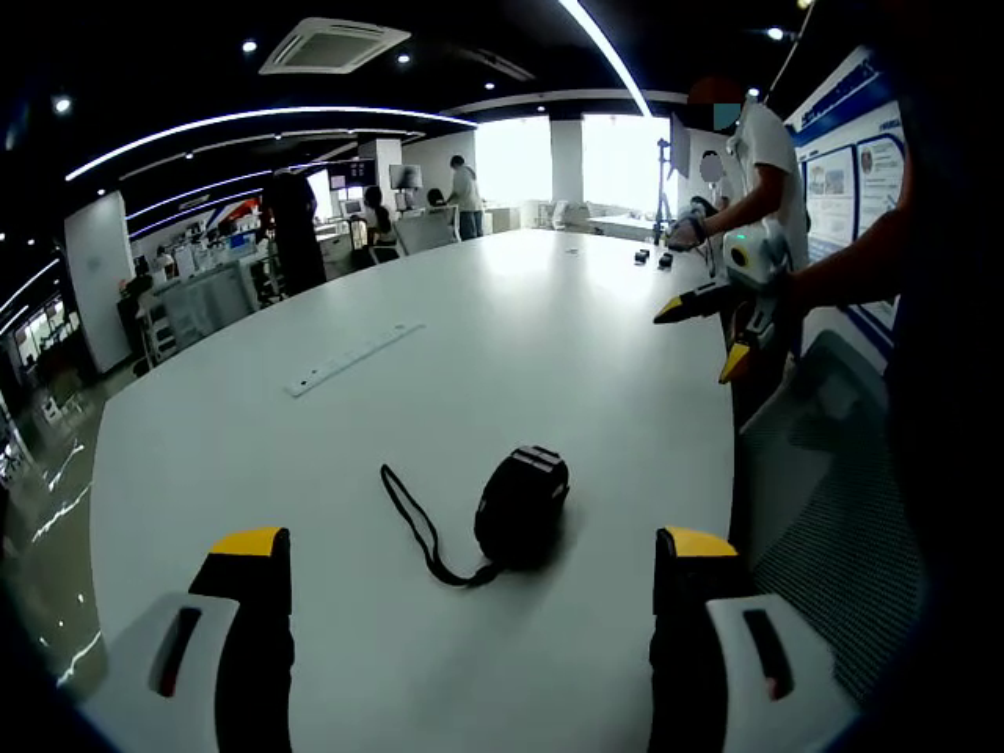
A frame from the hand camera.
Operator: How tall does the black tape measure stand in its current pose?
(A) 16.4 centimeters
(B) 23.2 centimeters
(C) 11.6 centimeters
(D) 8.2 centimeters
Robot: D
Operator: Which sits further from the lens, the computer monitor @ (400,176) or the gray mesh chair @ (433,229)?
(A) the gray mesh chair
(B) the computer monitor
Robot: B
